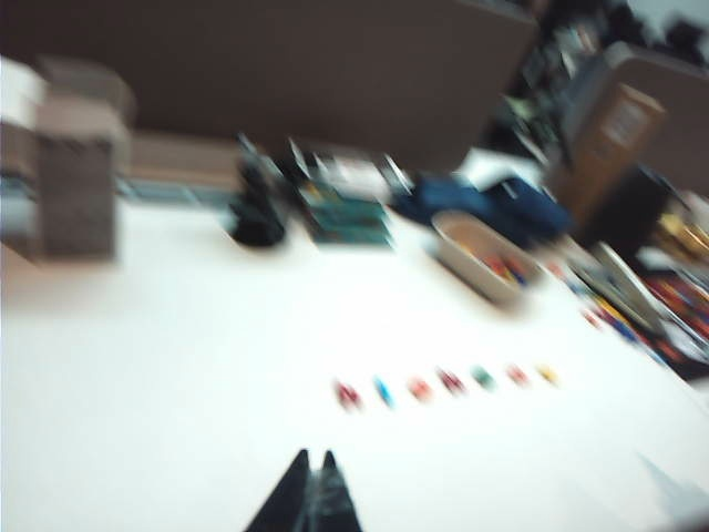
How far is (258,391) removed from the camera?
0.486 meters

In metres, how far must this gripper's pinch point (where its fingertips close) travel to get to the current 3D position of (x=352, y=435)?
0.405

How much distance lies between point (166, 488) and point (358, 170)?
52.1 centimetres

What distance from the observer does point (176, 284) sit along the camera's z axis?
565mm

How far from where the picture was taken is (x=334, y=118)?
0.828m

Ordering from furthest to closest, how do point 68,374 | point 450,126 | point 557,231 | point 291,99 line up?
point 450,126 > point 557,231 > point 291,99 > point 68,374

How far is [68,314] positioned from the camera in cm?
48.9

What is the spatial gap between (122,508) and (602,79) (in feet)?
3.280

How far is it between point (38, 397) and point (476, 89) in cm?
78.1

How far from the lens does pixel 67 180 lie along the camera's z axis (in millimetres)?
483

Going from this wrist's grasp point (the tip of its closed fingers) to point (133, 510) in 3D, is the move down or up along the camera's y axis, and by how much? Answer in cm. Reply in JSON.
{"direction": "down", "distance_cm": 14.1}

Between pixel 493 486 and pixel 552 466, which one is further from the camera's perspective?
pixel 552 466

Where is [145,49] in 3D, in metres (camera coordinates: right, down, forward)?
(-0.289, -0.288, 0.669)

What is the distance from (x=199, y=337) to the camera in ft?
1.694

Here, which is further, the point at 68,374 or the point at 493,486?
the point at 493,486

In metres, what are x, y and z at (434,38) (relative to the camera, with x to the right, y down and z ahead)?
(0.111, -0.359, 0.791)

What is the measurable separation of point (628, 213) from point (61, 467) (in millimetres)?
952

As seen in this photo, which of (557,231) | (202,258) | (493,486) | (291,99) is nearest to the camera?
(493,486)

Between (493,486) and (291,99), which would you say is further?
(291,99)

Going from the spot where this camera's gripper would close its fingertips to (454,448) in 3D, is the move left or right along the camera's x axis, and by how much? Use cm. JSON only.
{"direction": "right", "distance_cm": 10.0}

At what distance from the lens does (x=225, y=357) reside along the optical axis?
0.507 meters

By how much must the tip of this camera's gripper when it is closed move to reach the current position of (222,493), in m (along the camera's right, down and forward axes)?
(-0.103, 0.142, 0.306)

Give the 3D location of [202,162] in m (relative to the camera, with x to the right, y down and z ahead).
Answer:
(-0.249, -0.162, 0.776)

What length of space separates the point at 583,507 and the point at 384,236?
43.6 cm

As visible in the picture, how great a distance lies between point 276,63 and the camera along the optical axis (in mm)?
738

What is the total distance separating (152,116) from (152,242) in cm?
22.9

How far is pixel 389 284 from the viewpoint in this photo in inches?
27.19
